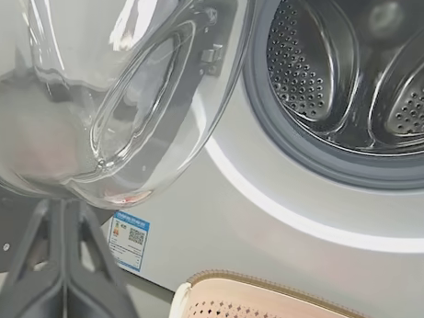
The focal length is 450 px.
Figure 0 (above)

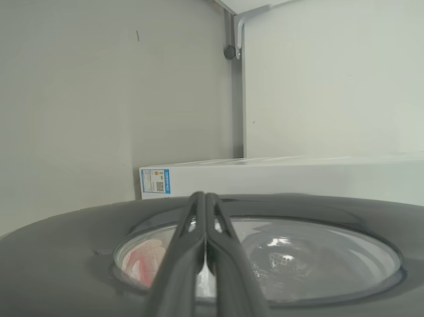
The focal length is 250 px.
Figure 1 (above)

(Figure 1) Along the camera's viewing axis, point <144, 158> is 69 cm out.
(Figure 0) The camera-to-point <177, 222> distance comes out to 67 cm.
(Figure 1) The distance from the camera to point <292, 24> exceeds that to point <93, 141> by 34 cm.
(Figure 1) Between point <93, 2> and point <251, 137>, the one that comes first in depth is point <93, 2>.
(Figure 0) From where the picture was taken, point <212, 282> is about 66 cm away.
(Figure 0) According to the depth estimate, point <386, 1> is 56 cm from the camera.
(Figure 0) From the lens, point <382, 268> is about 64 cm away.
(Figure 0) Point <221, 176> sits 64 cm from the camera.
